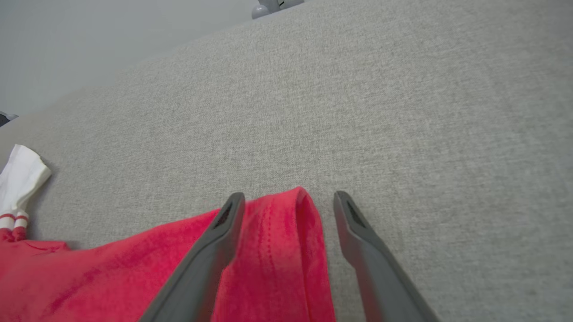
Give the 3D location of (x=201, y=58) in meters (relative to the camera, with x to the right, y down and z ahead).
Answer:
(-0.082, -0.114, 0.208)

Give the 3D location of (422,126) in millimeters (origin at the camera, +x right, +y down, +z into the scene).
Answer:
(70, -27, 113)

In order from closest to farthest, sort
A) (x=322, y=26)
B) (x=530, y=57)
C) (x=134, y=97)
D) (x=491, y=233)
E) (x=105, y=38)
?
(x=491, y=233)
(x=530, y=57)
(x=322, y=26)
(x=134, y=97)
(x=105, y=38)

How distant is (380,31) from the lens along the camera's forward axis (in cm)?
15.3

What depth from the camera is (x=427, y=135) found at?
0.111 meters

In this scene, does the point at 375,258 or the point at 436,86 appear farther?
the point at 436,86

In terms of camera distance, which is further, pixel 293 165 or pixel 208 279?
pixel 293 165

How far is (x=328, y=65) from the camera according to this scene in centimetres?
15.1

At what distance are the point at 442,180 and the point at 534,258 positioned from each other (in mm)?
44

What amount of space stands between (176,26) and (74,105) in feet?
1.053

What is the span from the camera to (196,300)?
0.194 ft

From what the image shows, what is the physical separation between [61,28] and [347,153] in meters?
0.709

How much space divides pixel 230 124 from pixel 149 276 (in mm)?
103

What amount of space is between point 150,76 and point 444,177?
0.886ft

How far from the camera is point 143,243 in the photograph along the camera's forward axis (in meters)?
0.119

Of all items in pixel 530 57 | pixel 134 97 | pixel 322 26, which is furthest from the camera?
pixel 134 97

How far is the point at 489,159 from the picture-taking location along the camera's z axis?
0.098m

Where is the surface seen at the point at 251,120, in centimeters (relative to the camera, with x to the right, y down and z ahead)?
(-2.4, -3.9, 14.8)

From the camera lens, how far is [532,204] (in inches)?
3.43

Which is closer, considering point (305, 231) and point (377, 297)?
point (377, 297)

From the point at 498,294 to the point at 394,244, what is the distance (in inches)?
1.57

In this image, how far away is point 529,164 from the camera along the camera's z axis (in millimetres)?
93

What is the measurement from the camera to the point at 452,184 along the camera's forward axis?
99 millimetres
